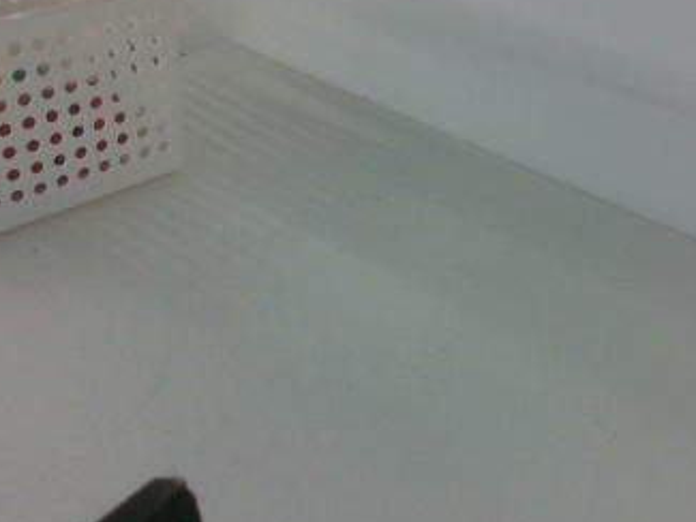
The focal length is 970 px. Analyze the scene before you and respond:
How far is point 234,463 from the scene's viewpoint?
49.9 centimetres

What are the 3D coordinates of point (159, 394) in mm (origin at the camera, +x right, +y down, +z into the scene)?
(-102, 73, 542)

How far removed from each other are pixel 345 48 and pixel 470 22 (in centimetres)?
14.7

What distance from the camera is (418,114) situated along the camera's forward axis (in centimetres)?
82.4

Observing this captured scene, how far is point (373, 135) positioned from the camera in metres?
0.81

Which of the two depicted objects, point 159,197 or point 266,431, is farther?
point 159,197

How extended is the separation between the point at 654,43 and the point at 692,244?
0.15 meters

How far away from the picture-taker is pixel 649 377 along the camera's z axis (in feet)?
1.82

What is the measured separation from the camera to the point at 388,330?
1.943 feet

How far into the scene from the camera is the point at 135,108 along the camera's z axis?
68.4 centimetres

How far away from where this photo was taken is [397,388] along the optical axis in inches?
21.55

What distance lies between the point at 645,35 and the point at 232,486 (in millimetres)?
398

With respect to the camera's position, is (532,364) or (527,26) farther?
(527,26)

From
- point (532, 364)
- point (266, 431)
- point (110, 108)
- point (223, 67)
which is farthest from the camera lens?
point (223, 67)

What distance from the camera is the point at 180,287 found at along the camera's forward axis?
0.62m

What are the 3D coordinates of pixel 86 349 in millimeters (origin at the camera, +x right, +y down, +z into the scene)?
(-149, 51, 574)

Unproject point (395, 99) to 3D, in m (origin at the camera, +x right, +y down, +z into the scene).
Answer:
(0.041, -0.139, 0.837)

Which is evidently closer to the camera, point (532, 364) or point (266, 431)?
point (266, 431)

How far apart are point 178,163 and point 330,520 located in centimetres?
35.7

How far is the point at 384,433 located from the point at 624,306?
0.643 feet

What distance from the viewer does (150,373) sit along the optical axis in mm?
557

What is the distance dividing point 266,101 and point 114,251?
251 millimetres

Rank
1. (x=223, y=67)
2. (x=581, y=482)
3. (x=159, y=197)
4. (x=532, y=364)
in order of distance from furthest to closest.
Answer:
(x=223, y=67)
(x=159, y=197)
(x=532, y=364)
(x=581, y=482)
